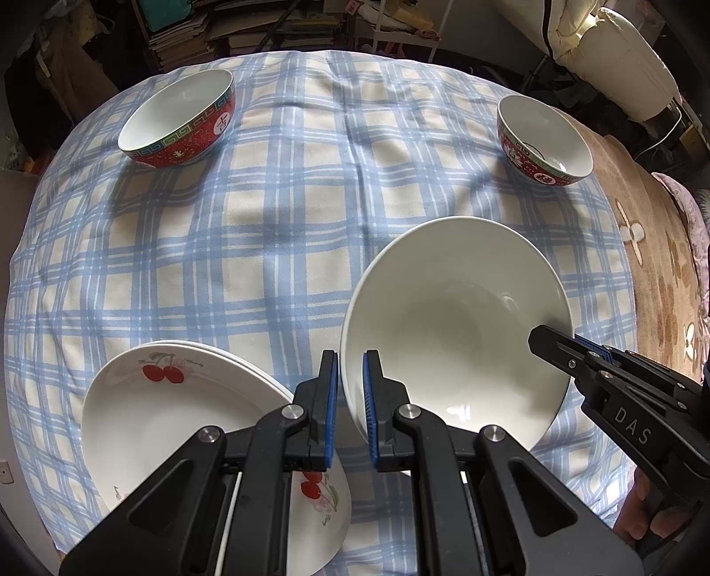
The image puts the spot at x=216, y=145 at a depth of 19.2 cm.
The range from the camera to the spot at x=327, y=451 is 6.7 cm.
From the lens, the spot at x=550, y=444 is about 15.8 cm away.
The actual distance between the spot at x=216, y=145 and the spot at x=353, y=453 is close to 26.1 cm.
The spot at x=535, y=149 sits 22.3 cm from the camera.
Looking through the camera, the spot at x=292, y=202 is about 17.9 cm away.
